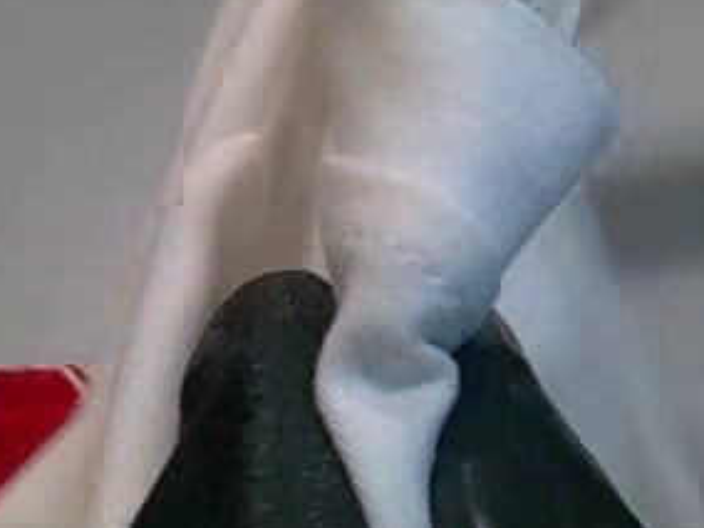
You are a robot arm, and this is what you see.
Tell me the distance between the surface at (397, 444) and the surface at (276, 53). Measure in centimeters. It's about 7.1 centimeters.
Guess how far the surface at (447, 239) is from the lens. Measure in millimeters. 67 millimeters.
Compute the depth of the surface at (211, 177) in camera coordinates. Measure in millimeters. Around 117 millimeters.
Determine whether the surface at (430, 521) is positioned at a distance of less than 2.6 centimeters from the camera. nope
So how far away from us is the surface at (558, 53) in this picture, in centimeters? Close to 7.1 centimeters.
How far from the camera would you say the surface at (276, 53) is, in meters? I'd estimate 0.122 meters.
